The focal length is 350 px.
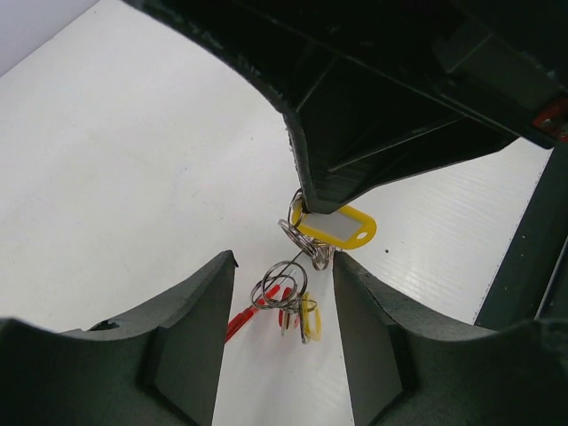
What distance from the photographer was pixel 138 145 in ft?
1.311

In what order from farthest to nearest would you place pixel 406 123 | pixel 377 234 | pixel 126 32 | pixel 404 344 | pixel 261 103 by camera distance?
1. pixel 126 32
2. pixel 261 103
3. pixel 377 234
4. pixel 406 123
5. pixel 404 344

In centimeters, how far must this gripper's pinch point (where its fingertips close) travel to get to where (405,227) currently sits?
17.9

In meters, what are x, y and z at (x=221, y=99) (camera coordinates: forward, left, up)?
(0.415, 0.076, 0.142)

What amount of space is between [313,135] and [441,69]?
1.66 inches

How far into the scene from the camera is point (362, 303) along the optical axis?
0.093m

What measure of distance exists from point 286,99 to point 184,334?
0.056m

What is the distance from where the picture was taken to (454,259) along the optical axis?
27.5 centimetres

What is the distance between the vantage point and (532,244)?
27.4cm

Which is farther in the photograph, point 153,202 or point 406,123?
point 153,202

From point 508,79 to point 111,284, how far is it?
334 millimetres

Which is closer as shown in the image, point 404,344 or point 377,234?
point 404,344

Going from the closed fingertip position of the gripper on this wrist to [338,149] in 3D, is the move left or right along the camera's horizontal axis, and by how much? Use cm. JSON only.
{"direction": "right", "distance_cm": 1.8}

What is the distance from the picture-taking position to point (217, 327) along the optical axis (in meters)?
0.116

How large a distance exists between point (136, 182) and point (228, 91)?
15.3 cm

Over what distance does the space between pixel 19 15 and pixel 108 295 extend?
482 millimetres

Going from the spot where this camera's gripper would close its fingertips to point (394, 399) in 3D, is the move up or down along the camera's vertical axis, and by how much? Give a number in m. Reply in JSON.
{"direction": "down", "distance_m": 0.018}

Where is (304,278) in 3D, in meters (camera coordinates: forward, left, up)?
(0.284, -0.016, -0.049)

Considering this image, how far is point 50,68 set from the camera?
0.509m

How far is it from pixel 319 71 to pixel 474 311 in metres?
0.248

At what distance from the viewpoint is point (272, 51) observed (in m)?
0.061

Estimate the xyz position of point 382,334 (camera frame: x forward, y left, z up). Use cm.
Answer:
(7.4, -2.1, -2.5)

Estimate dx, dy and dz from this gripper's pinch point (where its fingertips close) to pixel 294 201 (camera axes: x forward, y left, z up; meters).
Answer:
(0.001, -0.005, 0.025)

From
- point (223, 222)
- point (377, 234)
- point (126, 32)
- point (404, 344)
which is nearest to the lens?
point (404, 344)

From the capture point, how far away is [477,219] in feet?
0.942

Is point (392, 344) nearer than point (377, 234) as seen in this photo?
Yes

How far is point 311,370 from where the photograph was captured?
0.829 feet
